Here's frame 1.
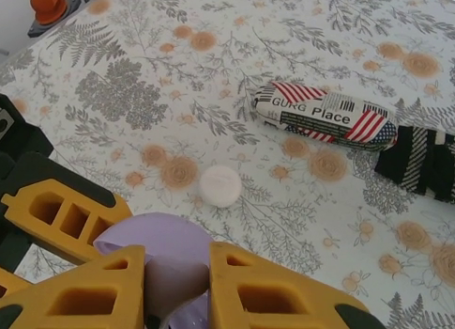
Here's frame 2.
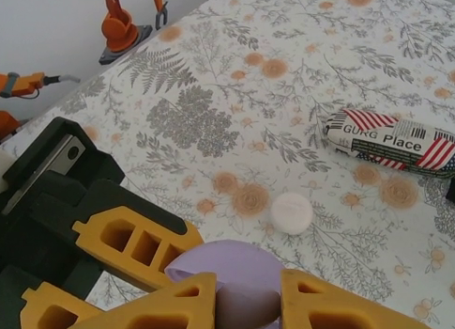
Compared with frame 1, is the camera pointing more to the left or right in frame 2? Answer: left
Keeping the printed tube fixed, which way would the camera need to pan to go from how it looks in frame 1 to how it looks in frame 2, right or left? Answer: left
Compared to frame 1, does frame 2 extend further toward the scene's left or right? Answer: left
